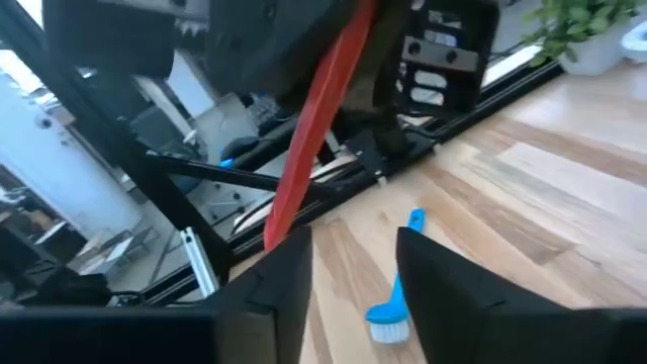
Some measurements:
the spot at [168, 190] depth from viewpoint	481 mm.
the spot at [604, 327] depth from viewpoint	36 mm.
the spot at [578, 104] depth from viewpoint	465 mm.
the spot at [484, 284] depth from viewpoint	66 mm.
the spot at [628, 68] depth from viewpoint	472 mm.
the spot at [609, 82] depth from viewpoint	468 mm.
